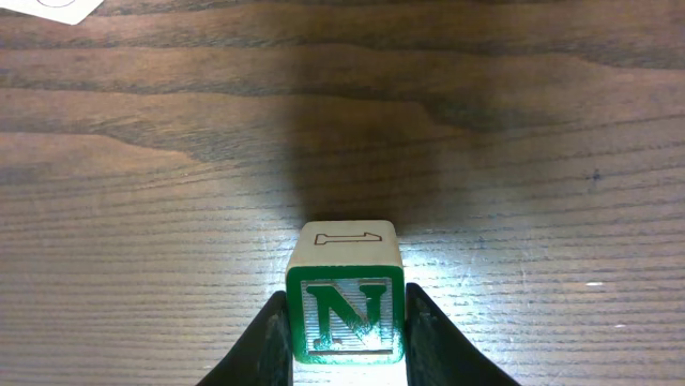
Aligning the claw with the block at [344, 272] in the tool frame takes 1 mm right and 14 mm up.
